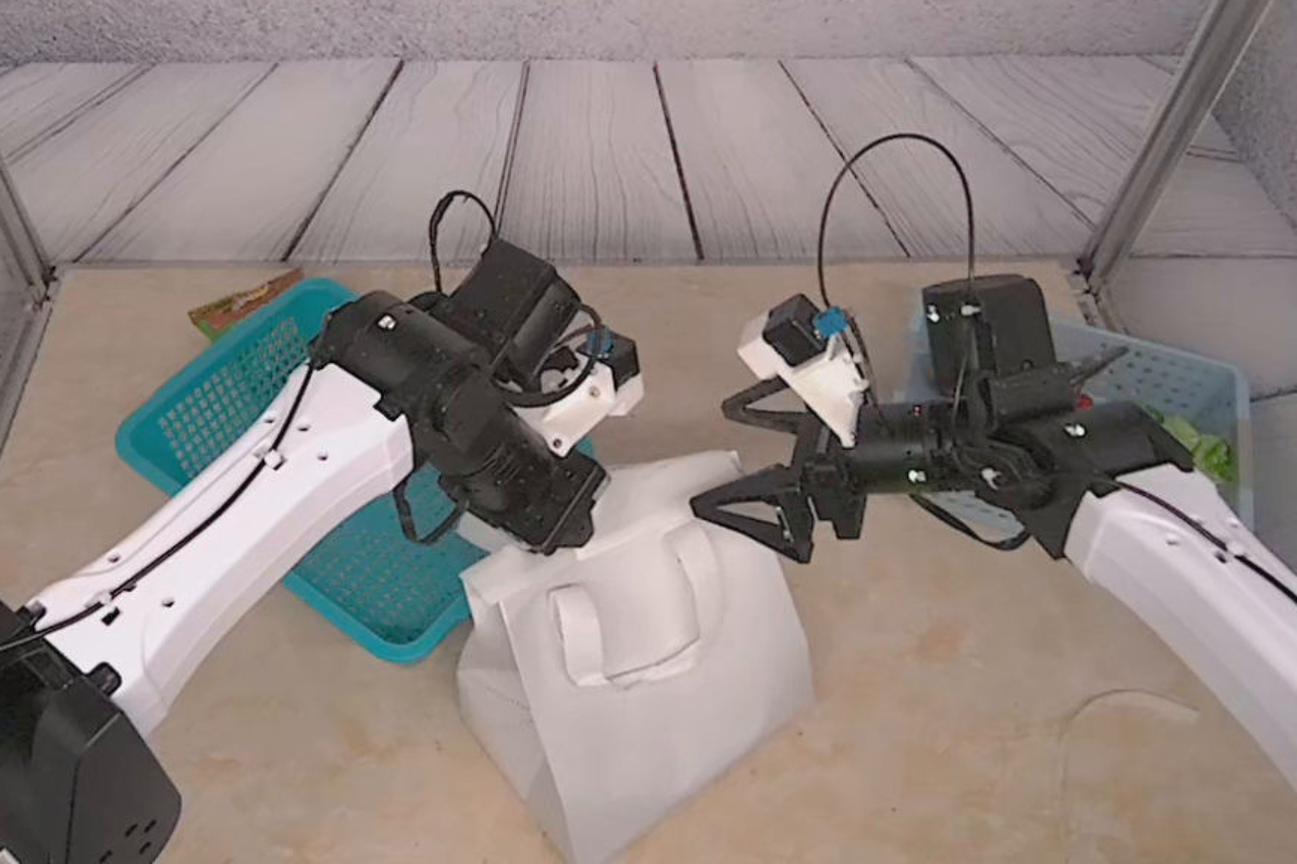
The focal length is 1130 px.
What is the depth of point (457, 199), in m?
0.676
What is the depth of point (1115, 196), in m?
1.197
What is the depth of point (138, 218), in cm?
123.1
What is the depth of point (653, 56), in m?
1.079
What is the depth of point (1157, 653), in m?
0.956
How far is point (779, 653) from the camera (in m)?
0.819
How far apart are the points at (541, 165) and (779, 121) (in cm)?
24.3
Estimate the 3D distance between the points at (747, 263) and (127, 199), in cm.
68.2
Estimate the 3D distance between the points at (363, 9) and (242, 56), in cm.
13.0
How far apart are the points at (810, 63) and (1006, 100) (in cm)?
21.1
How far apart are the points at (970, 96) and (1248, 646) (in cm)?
74.9
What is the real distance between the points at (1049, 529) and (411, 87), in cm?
73.1
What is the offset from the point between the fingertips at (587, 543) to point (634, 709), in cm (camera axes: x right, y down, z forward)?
3.1, 11.2, -0.6
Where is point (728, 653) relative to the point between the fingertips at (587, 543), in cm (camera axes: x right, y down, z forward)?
10.3, 8.6, 3.7
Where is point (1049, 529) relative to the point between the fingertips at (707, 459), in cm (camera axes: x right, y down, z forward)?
14.5, 1.8, -18.2
